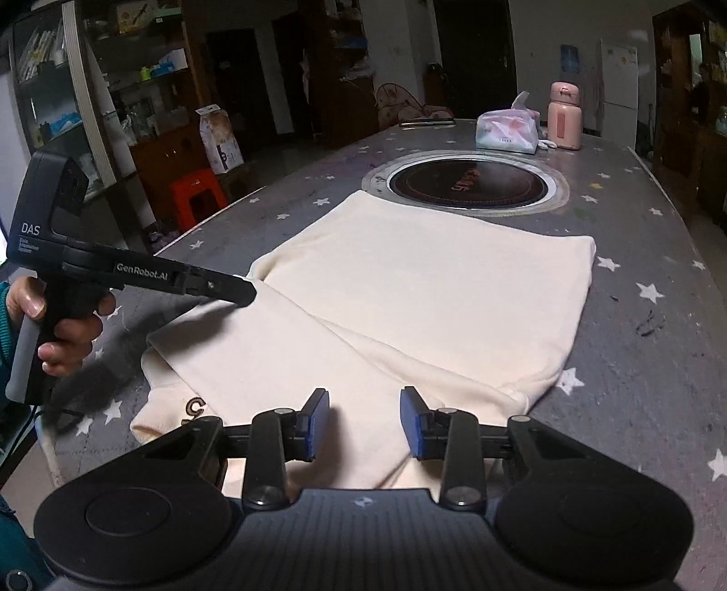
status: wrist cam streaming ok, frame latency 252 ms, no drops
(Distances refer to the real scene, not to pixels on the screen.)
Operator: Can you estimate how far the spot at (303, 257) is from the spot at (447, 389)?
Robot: 205 mm
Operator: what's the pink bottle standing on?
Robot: the table
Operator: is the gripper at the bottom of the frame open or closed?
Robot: open
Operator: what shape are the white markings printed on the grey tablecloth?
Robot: five-pointed stars
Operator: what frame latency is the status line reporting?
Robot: The reported frame latency is 252 ms.
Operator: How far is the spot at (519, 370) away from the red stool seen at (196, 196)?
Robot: 2084 mm
